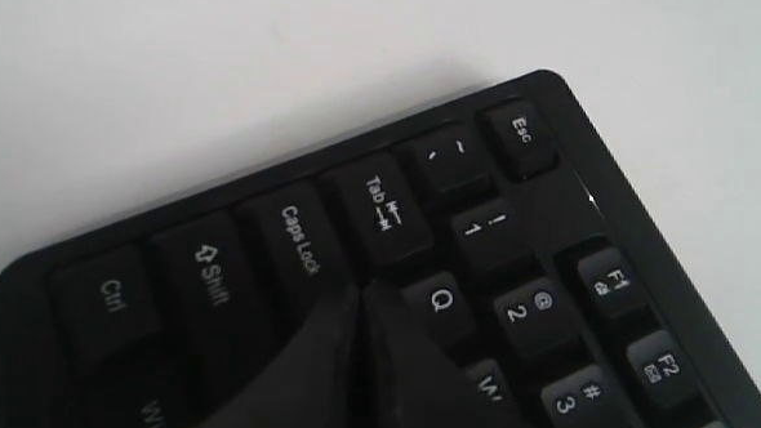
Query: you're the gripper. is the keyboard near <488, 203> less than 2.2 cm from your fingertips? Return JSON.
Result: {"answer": false}
